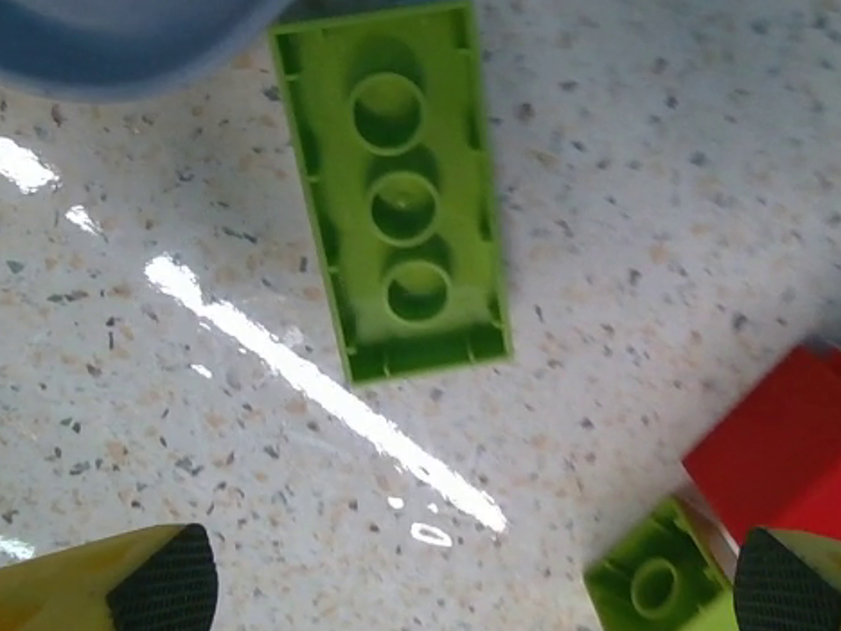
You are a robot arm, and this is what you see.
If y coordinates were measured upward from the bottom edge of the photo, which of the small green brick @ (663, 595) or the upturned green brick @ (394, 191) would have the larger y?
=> The upturned green brick
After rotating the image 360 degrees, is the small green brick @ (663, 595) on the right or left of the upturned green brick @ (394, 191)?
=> Right
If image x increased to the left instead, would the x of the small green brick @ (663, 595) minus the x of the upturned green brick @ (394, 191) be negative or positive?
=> Negative
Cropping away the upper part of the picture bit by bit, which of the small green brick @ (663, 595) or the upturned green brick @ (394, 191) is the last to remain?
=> The small green brick
